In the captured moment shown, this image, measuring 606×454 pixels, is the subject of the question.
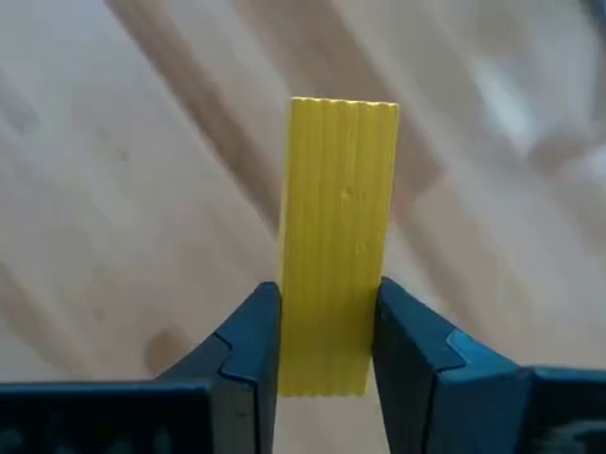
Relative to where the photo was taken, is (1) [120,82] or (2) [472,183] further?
(2) [472,183]

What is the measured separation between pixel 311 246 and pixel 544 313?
174 mm

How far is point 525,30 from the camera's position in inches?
8.91

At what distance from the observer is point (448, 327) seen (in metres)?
0.078

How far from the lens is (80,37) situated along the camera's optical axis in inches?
6.20

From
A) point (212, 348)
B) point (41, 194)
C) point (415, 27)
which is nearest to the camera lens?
point (212, 348)

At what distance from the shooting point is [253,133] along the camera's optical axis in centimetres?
17.5

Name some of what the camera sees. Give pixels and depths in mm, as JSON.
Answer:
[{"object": "yellow bar block", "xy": [341, 221], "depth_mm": 93}]

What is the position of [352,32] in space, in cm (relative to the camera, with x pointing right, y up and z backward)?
(2.3, 9.2, -19.5)

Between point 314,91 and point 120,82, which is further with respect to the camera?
point 314,91

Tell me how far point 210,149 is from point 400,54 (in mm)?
106

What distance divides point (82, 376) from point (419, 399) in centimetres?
13.2

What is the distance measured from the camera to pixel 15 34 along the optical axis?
0.150 metres

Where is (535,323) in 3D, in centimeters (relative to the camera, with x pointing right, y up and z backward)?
(11.7, -4.9, -21.0)

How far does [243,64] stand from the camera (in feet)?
0.580

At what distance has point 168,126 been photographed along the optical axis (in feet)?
0.541

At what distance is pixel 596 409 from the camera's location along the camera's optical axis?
0.120 ft

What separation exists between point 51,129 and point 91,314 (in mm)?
73
